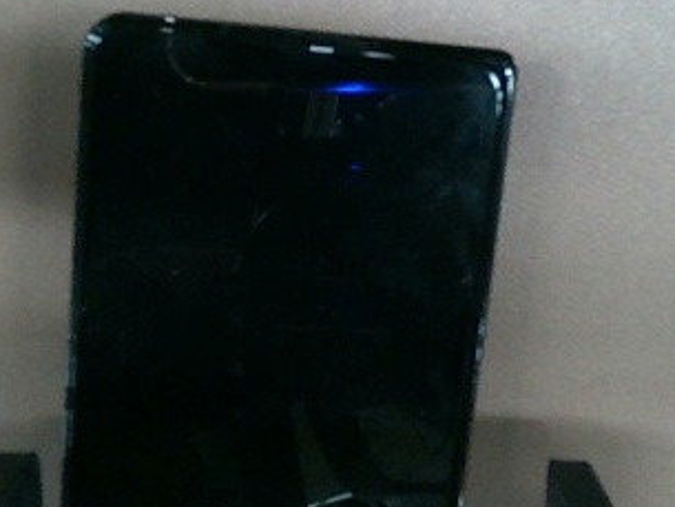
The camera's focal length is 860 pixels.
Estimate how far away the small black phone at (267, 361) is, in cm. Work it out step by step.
Physical span ≈ 6.6 cm
Endpoints: (71, 352), (476, 372)
Span in the image = √((476 - 71)² + (372 - 352)²) = 405 px
Depth = focal length × physical span / span in the image = 860 × 6.6 / 405 = 14.0 cm
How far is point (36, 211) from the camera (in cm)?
15.6
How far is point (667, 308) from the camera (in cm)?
15.8
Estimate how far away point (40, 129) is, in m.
0.153
